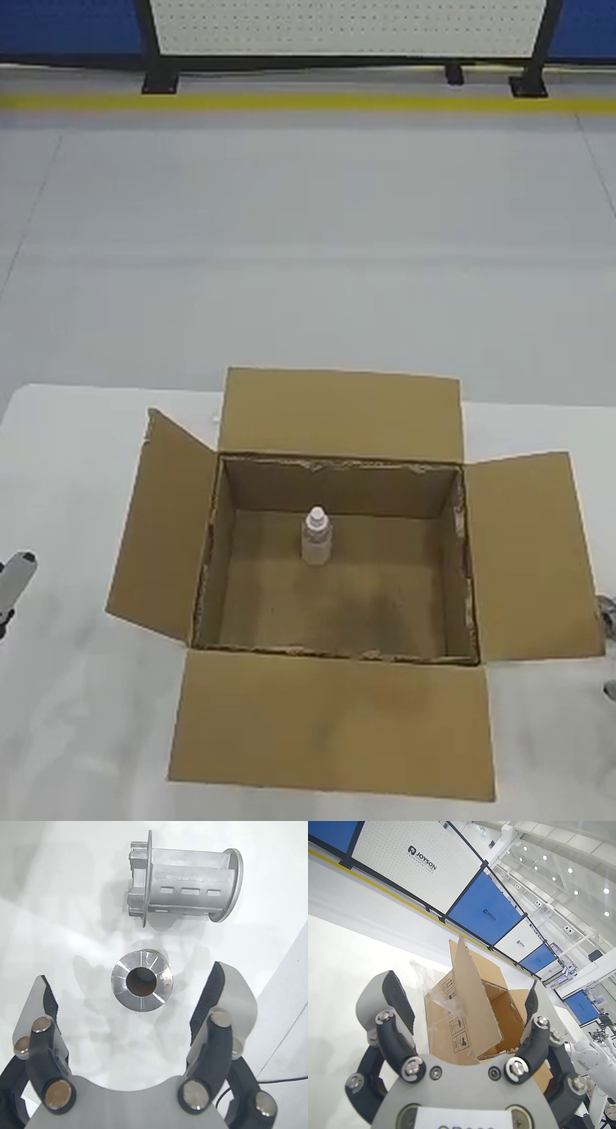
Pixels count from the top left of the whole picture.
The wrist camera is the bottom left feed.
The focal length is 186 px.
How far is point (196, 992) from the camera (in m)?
0.16
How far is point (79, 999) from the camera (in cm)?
17.8
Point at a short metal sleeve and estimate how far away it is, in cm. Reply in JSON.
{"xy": [142, 985], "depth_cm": 12.1}
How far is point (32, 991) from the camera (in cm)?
10.2
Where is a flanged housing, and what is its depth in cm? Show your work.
Position in the image: (187, 885)
Edge pixels: (132, 877), (241, 882)
Apparent size = √((241 − 132)² + (882 − 877)²) = 109 px
True size ≈ 6.2 cm
Distance = focal length × true size ÷ apparent size = 186 × 6.2 ÷ 109 = 10.6 cm
